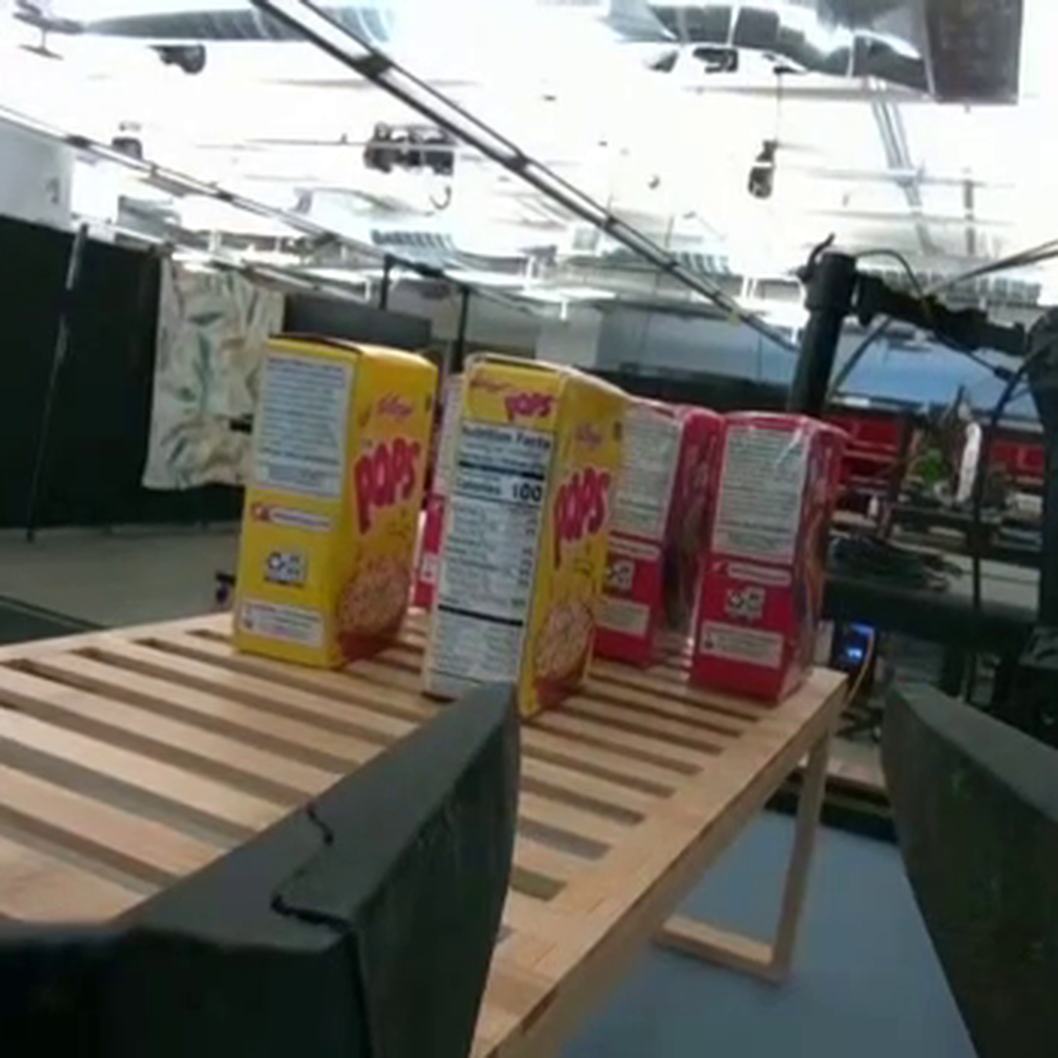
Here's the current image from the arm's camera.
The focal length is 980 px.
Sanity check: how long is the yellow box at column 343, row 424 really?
11.8 centimetres
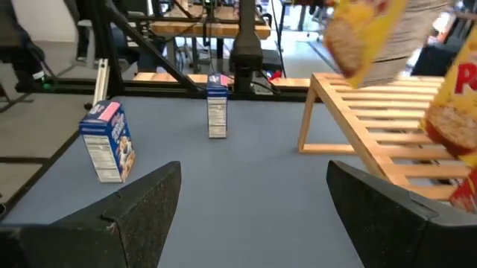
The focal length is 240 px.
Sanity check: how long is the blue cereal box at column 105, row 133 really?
13.5 centimetres
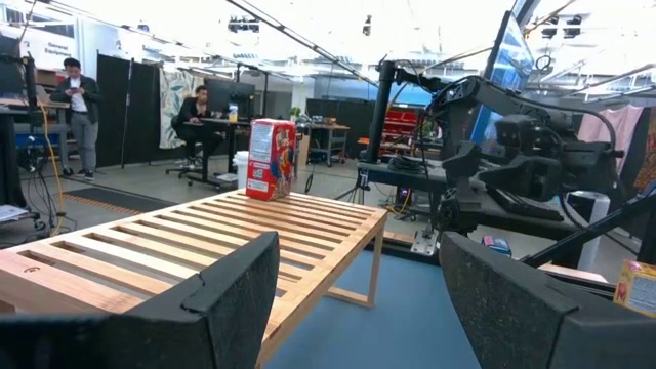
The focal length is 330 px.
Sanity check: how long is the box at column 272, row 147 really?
12.1 centimetres
